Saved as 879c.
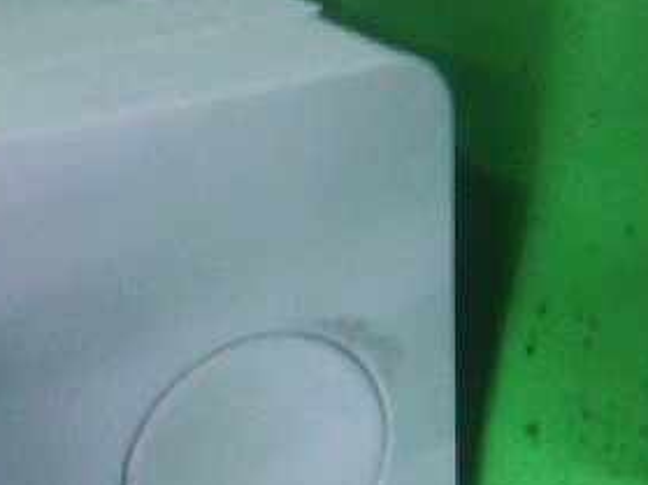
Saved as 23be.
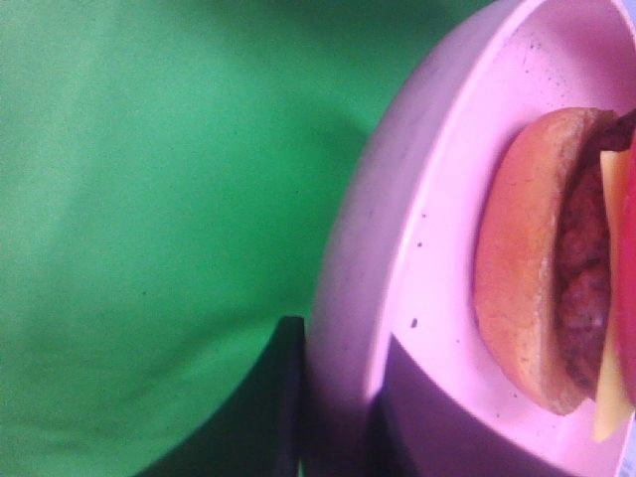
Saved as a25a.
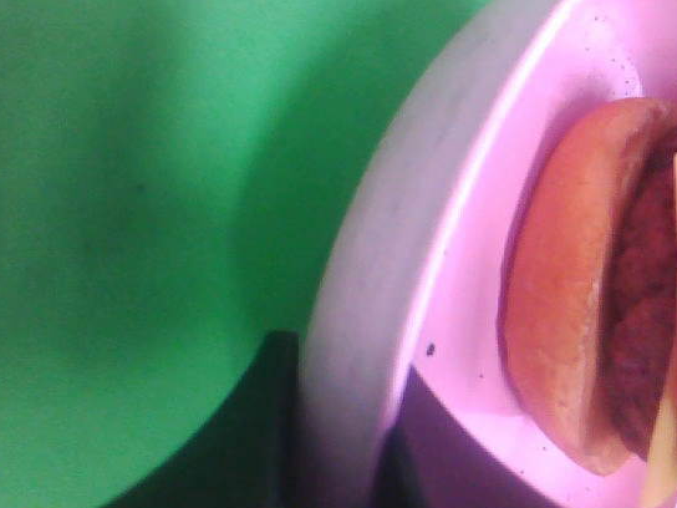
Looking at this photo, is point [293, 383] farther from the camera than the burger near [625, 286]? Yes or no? No
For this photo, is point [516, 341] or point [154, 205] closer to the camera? point [154, 205]
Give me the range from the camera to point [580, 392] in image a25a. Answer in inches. 6.0
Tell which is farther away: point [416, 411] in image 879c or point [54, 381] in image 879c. point [416, 411] in image 879c
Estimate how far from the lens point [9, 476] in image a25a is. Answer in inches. 5.2
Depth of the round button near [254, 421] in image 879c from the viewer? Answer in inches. 5.5
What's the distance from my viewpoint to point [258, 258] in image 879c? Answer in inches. 5.2
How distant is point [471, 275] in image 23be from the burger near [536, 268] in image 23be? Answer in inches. 1.0
